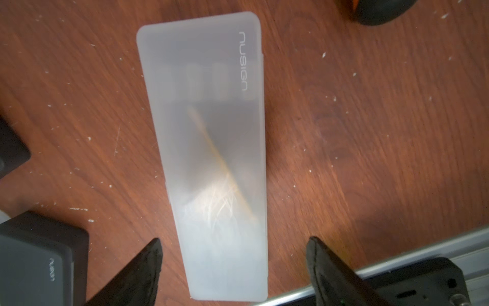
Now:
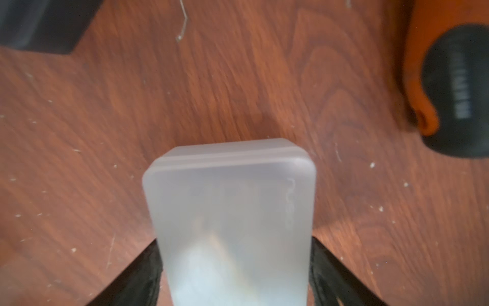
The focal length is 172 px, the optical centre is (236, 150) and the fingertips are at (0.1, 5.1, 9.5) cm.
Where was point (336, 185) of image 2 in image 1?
[295, 75]
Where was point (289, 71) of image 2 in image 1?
out of view
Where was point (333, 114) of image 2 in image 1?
[288, 7]
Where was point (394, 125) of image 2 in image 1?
[339, 14]
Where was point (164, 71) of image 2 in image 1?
out of view
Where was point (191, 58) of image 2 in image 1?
out of view
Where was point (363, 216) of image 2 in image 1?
[320, 105]
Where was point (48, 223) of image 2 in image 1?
[71, 113]
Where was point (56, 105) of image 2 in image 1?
[78, 5]
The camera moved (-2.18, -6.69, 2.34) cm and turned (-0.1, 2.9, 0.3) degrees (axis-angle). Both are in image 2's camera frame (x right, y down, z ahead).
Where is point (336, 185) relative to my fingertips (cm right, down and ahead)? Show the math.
Match in image 1: (295, 75)
Lens distortion: small
Corrected for the turn = (295, 75) rotated by (0.1, -2.9, -0.3) degrees = (285, 76)
Shift in y = 76 - 185 = -109 px
Pixels from centre = 76 - 150 = -74 px
Depth = (focal length * move down - pixels from centre * move ahead) / shift = (172 * (-6.69) - (-74) * 2.34) / (-109) = (-1150.68 - (-173.16)) / (-109) = -977.52 / (-109) = 9.0 cm
Right of the camera ~ 5.3 cm
Down from the camera ~ 1.7 cm
From the fingertips = (right, down, depth) - fingertips = (5.3, 1.7, 9.0) - (0.1, 5.1, 9.5) = (5.2, -3.4, -0.5) cm
Would the fingertips close on that exact spot? no
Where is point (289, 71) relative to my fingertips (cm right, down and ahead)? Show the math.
Match in image 1: out of view, so can't triangulate
Depth by eye ~ 7.9 cm
Right of the camera ~ 2.5 cm
Down from the camera ~ -3.4 cm
From the fingertips = (right, down, depth) - fingertips = (2.5, -3.4, 7.9) - (0.1, 5.1, 9.5) = (2.4, -8.5, -1.6) cm
Would the fingertips close on that exact spot? no
